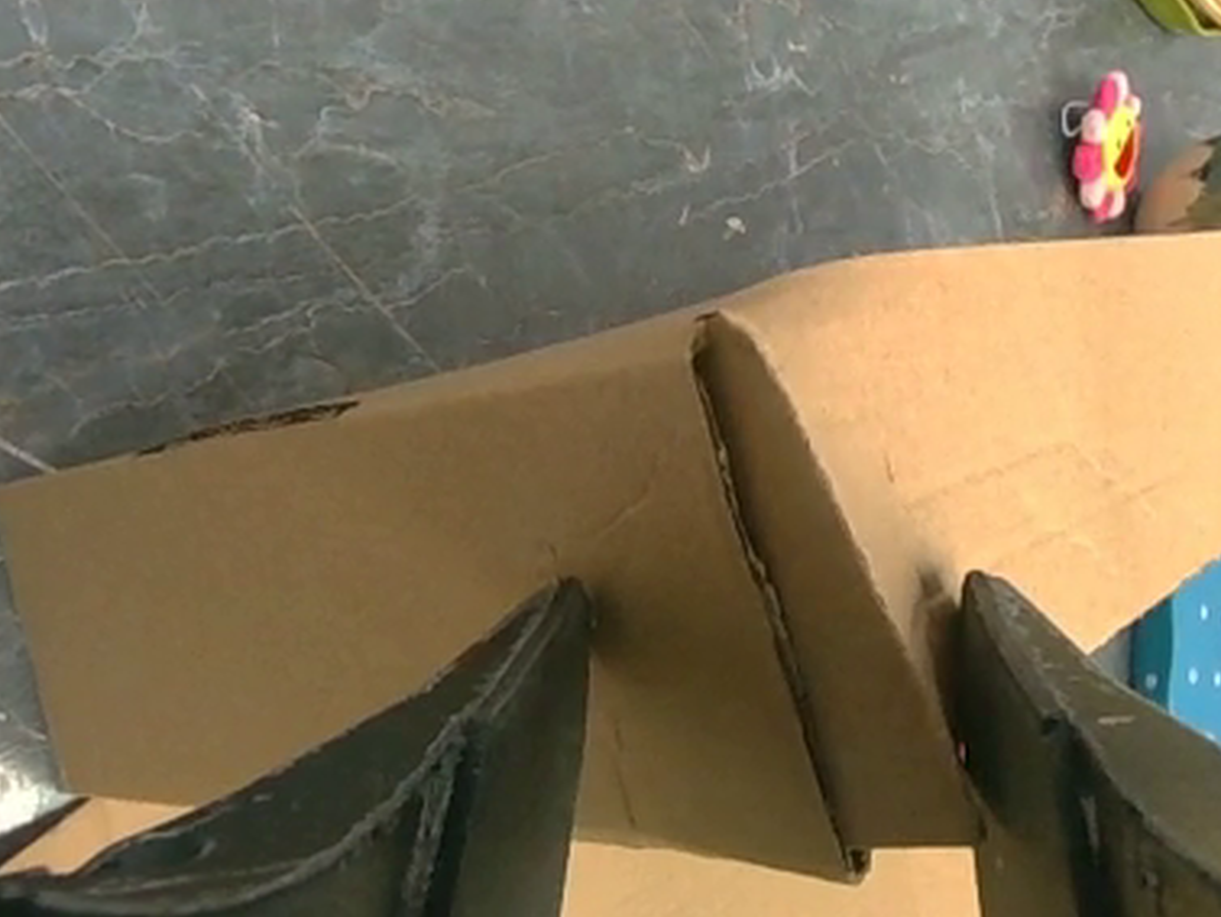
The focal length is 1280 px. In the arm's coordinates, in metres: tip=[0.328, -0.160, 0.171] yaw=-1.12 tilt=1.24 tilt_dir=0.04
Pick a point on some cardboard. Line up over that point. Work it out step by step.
Cardboard: pixel (775, 471)
Spot straight below the gripper: (768, 595)
Gap right in the picture: about -0.014 m
Gap up in the picture: about 0.012 m
Picture right, in the arm's axes = (cos(yaw), sin(yaw)) = (cos(-1.12), sin(-1.12)) = (0.436, -0.900)
Picture up, in the arm's axes = (-sin(yaw), cos(yaw)) = (0.900, 0.436)
Move = gap right * picture right + gap up * picture up = -0.014 * (0.436, -0.900) + 0.012 * (0.900, 0.436) = (0.005, 0.018) m
New position = tip + move = (0.328, -0.160) + (0.005, 0.018) = (0.333, -0.142) m
Length of the move = sqrt(0.005^2 + 0.018^2) = 0.019 m
Lined up already (within 0.02 m)? 0.019 < 0.02, so yes
